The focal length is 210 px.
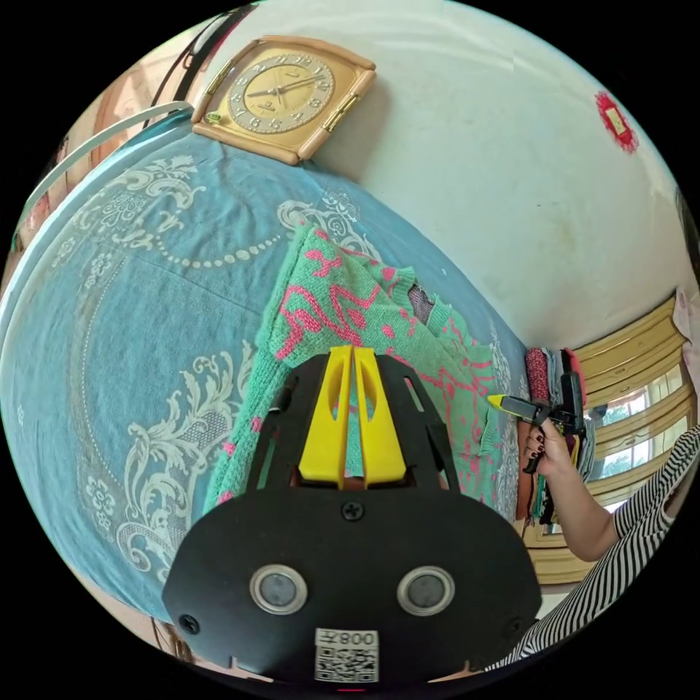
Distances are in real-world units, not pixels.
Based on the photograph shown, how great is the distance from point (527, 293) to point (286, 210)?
3.812 ft

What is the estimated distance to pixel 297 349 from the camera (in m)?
0.216

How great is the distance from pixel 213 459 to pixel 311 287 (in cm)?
22.8

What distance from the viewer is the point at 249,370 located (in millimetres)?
222

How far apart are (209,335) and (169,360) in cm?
5.6

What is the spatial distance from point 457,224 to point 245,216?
0.711 m

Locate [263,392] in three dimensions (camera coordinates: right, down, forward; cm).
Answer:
(-9.1, 3.7, 19.5)

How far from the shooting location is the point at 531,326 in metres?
1.030

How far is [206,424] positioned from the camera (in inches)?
6.95

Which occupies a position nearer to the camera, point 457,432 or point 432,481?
point 432,481

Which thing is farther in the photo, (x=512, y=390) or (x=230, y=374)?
(x=512, y=390)

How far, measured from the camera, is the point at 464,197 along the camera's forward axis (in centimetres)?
50.7

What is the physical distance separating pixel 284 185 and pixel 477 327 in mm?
754

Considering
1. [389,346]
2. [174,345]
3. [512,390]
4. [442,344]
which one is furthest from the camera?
[512,390]

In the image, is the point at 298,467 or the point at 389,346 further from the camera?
the point at 389,346

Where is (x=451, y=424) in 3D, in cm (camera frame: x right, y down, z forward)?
(18.8, 13.0, 34.9)

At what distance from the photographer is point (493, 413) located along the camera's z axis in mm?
448

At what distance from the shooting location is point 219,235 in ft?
0.783

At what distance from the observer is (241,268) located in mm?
249

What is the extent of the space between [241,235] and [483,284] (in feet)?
3.294

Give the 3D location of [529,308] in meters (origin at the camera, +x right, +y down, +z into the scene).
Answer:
(1.027, -0.278, 0.900)

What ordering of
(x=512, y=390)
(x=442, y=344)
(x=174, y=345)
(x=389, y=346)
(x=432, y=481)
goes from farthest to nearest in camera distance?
(x=512, y=390), (x=442, y=344), (x=389, y=346), (x=174, y=345), (x=432, y=481)

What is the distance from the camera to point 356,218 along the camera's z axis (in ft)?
1.454
